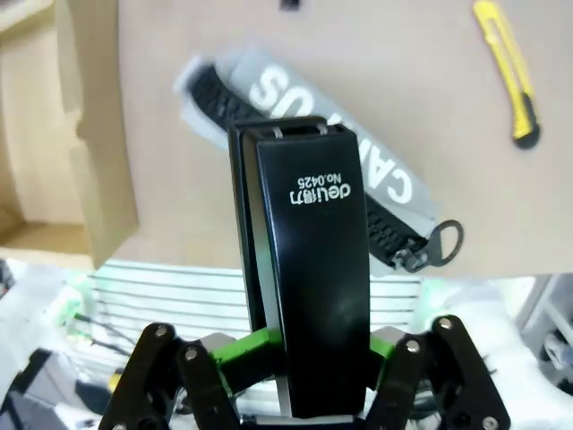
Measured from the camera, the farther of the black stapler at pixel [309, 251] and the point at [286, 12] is the point at [286, 12].
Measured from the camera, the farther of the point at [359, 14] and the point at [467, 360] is the point at [359, 14].
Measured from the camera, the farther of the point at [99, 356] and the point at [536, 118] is the point at [99, 356].
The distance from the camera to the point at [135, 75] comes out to 25.2 cm.
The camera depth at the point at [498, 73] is 23.3 cm.
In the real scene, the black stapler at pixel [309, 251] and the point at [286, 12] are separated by 22.7 cm, point to point.
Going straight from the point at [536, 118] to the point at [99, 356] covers 86.9 cm.
